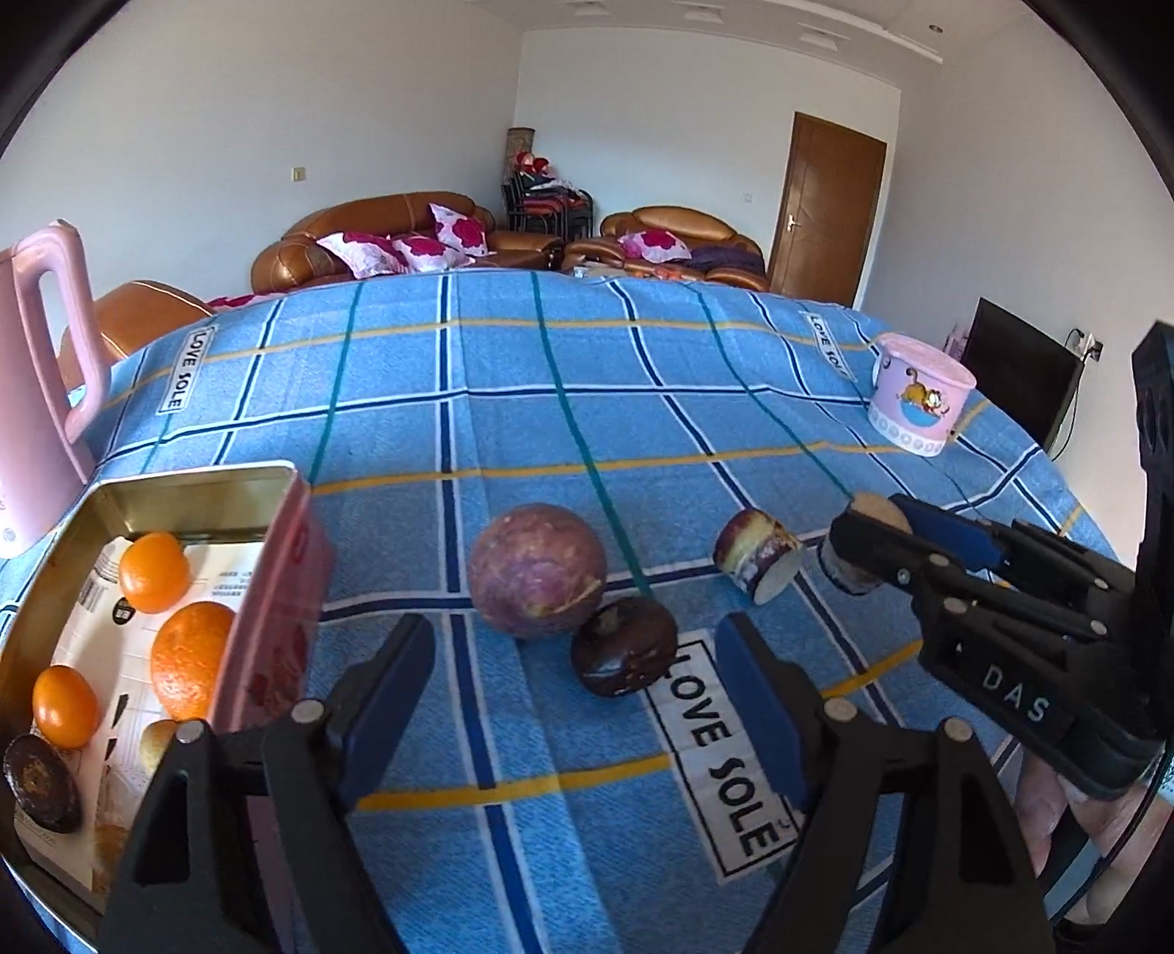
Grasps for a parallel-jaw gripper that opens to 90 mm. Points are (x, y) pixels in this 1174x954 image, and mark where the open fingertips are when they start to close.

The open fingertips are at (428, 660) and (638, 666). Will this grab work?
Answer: No

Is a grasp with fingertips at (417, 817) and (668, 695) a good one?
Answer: No

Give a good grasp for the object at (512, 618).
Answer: [[494, 673], [624, 578]]

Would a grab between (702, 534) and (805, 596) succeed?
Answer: Yes

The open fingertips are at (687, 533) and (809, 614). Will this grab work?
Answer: Yes

